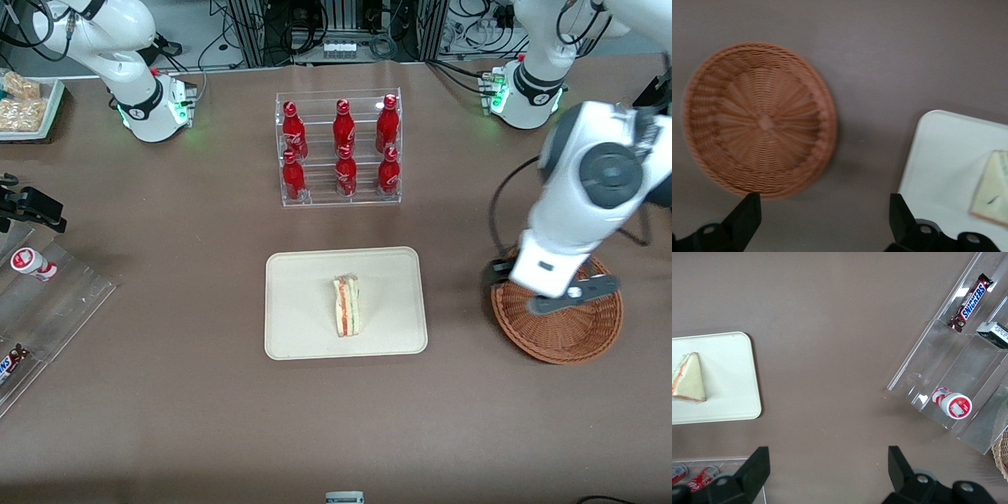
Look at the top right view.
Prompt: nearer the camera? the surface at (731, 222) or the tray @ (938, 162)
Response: surface at (731, 222)

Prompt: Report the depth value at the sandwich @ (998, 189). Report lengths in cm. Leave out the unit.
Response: 43.2

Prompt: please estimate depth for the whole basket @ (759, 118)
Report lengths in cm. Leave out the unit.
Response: 44.6

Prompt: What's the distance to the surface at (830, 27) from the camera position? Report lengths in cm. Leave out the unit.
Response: 41.9

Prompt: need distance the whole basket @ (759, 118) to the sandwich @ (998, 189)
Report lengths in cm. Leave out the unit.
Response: 50.2

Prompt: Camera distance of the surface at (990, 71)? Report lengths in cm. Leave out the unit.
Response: 40.8

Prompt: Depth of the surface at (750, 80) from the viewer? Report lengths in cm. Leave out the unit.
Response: 43.5

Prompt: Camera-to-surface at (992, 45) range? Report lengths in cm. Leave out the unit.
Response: 40.0

